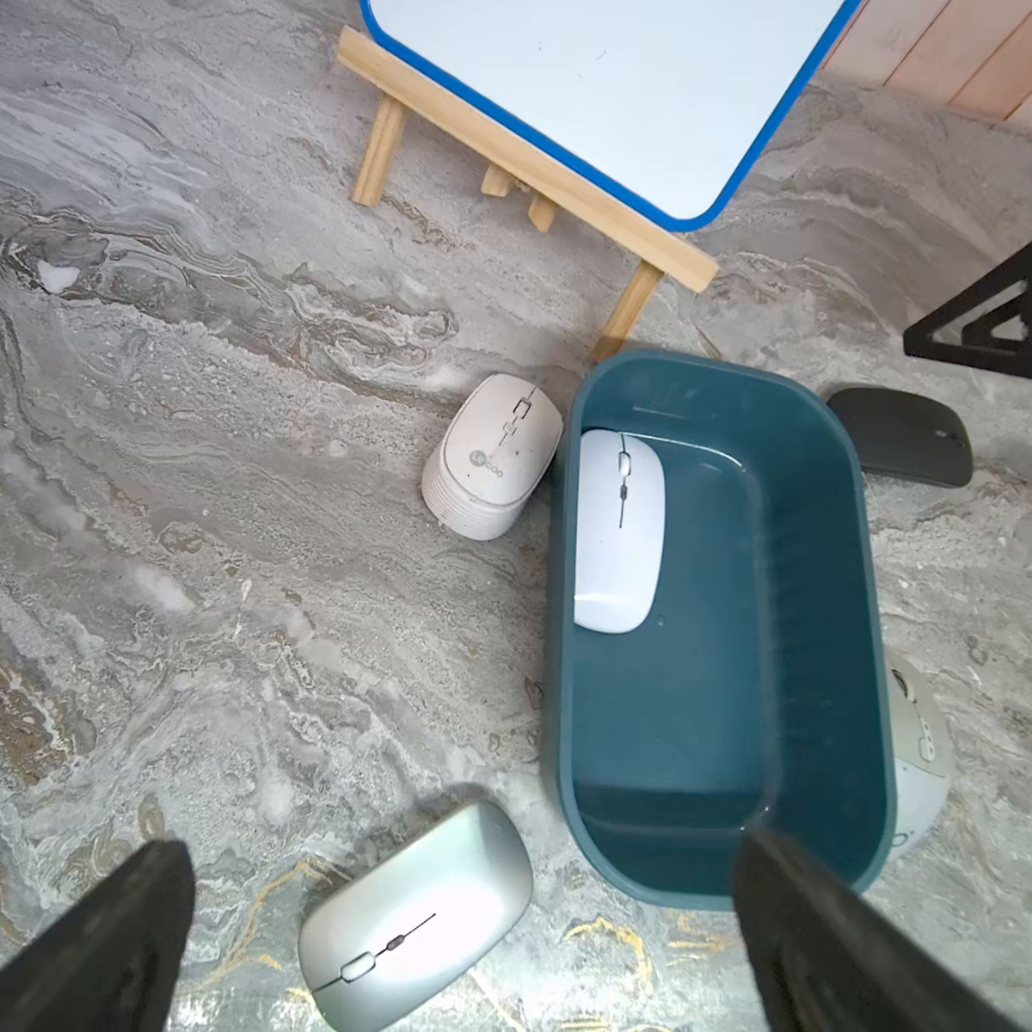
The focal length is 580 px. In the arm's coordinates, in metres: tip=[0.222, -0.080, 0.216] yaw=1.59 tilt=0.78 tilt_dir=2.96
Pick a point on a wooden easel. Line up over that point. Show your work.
Wooden easel: at (520, 162)
Going straight down, the gripper lands at: (389, 756)
Error right in the picture ≈ 0.051 m
Error up in the picture ≈ 0.266 m
Picture right, in the arm's axes = (cos(yaw), sin(yaw)) = (cos(1.59), sin(1.59)) = (-0.019, 1.000)
Picture up, in the arm's axes = (-sin(yaw), cos(yaw)) = (-1.000, -0.019)
Move = error right × picture right + error up × picture up = 0.051 × (-0.019, 1.000) + 0.266 × (-1.000, -0.019) = (-0.267, 0.046) m
Goal = tip + move = (0.222, -0.080) + (-0.267, 0.046) = (-0.045, -0.034) m
Distance to move = √((-0.267)² + 0.046²) = 0.271 m
Already lined up (within 0.02 m)? 0.271 ≥ 0.02, so no
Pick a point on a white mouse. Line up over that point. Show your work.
White mouse: at (624, 485)
Going straight down, the gripper lands at: (389, 756)
Error right in the picture ≈ 0.118 m
Error up in the picture ≈ 0.128 m
Picture right, in the arm's axes = (cos(yaw), sin(yaw)) = (cos(1.59), sin(1.59)) = (-0.019, 1.000)
Picture up, in the arm's axes = (-sin(yaw), cos(yaw)) = (-1.000, -0.019)
Move = error right × picture right + error up × picture up = 0.118 × (-0.019, 1.000) + 0.128 × (-1.000, -0.019) = (-0.130, 0.116) m
Goal = tip + move = (0.222, -0.080) + (-0.130, 0.116) = (0.092, 0.036) m
Distance to move = √((-0.130)² + 0.116²) = 0.174 m
Already lined up (within 0.02 m)? 0.174 ≥ 0.02, so no
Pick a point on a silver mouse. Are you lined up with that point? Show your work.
Silver mouse: at (395, 936)
Going straight down, the gripper lands at: (389, 756)
Error right in the picture ≈ 0.004 m
Error up in the picture ≈ -0.069 m
Picture right, in the arm's axes = (cos(yaw), sin(yaw)) = (cos(1.59), sin(1.59)) = (-0.019, 1.000)
Picture up, in the arm's axes = (-sin(yaw), cos(yaw)) = (-1.000, -0.019)
Move = error right × picture right + error up × picture up = 0.004 × (-0.019, 1.000) + (-0.069) × (-1.000, -0.019) = (0.069, 0.005) m
Goal = tip + move = (0.222, -0.080) + (0.069, 0.005) = (0.291, -0.075) m
Distance to move = √(0.069² + 0.005²) = 0.069 m
Lined up (within 0.02 m)? 0.069 ≥ 0.02, so no
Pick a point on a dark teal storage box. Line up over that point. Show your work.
Dark teal storage box: at (715, 725)
Going straight down, the gripper lands at: (389, 756)
Error right in the picture ≈ 0.177 m
Error up in the picture ≈ 0.012 m
Picture right, in the arm's axes = (cos(yaw), sin(yaw)) = (cos(1.59), sin(1.59)) = (-0.019, 1.000)
Picture up, in the arm's axes = (-sin(yaw), cos(yaw)) = (-1.000, -0.019)
Move = error right × picture right + error up × picture up = 0.177 × (-0.019, 1.000) + 0.012 × (-1.000, -0.019) = (-0.015, 0.177) m
Goal = tip + move = (0.222, -0.080) + (-0.015, 0.177) = (0.207, 0.097) m
Distance to move = √((-0.015)² + 0.177²) = 0.178 m
Already lined up (within 0.02 m)? 0.178 ≥ 0.02, so no
